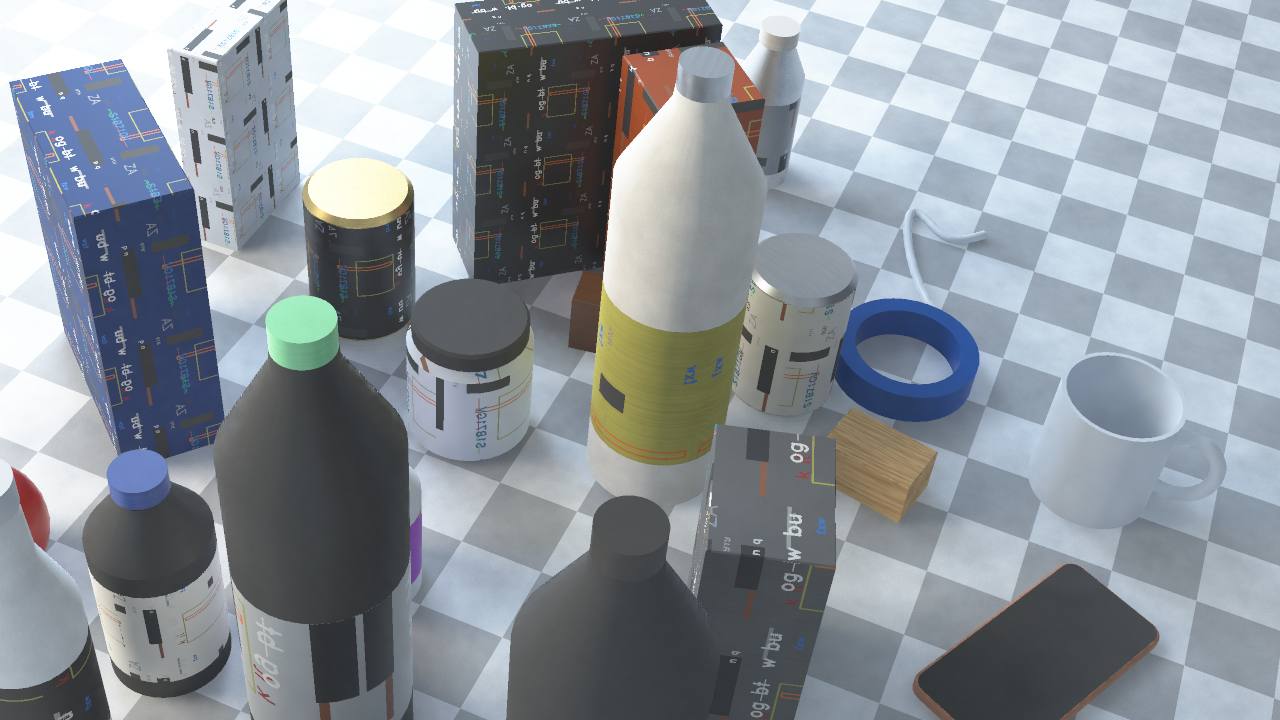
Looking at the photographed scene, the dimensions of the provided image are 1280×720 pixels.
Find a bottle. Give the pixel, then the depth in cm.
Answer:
(317, 529), 70.4 cm

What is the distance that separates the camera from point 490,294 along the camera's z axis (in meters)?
1.016

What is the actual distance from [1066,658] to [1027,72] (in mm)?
660

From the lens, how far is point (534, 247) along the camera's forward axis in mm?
1156

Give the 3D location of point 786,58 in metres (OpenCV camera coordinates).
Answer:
(0.111, -0.229, 1.206)

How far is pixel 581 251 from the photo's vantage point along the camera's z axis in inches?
46.24

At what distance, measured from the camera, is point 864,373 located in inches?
43.33

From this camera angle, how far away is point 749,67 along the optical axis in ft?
3.997

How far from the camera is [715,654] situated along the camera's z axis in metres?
0.659

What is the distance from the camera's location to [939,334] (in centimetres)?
115.1

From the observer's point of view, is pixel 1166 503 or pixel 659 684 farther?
pixel 1166 503

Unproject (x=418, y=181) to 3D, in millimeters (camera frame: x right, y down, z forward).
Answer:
(-174, -140, 1248)

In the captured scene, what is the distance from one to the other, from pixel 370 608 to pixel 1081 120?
0.881m

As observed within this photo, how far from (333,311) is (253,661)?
215 millimetres

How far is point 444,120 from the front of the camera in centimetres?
130.9

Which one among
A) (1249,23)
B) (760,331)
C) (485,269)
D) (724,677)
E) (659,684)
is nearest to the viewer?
(659,684)

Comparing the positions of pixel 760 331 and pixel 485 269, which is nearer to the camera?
pixel 760 331

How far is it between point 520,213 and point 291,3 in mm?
423
